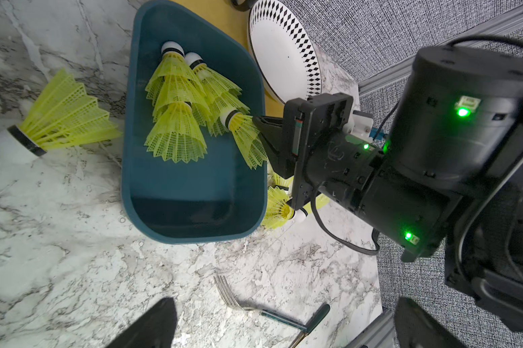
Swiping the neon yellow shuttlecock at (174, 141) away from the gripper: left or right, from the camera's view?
Left.

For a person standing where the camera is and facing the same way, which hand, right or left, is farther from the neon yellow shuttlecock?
Right.

